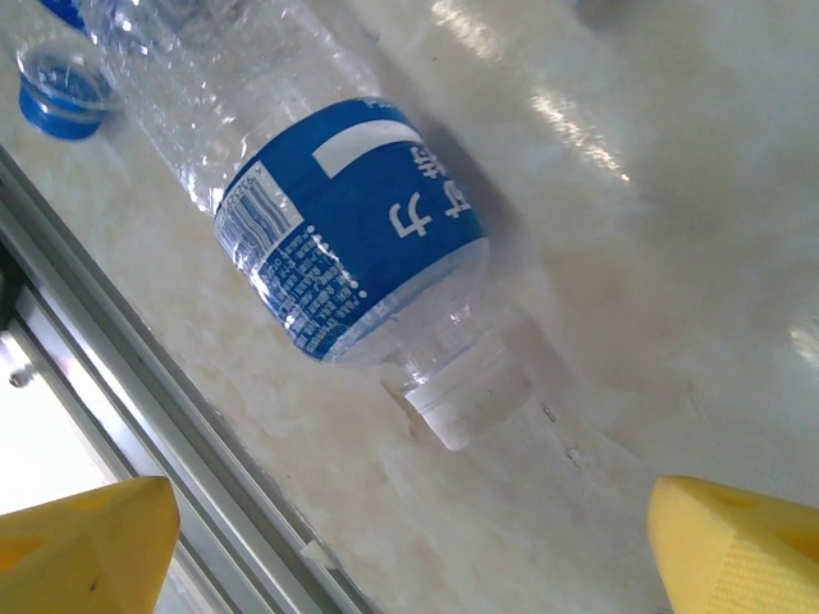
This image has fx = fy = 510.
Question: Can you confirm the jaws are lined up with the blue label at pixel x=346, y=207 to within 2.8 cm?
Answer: no

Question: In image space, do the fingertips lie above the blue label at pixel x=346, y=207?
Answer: no

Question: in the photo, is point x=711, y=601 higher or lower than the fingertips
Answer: lower

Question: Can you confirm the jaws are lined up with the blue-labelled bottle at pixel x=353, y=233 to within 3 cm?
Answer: no

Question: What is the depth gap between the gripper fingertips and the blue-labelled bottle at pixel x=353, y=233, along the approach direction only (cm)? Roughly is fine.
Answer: 4 cm

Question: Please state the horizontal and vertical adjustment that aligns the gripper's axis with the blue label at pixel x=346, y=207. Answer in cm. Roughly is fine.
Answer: 1 cm left and 4 cm up

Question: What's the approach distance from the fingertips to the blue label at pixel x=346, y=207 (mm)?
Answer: 45 mm

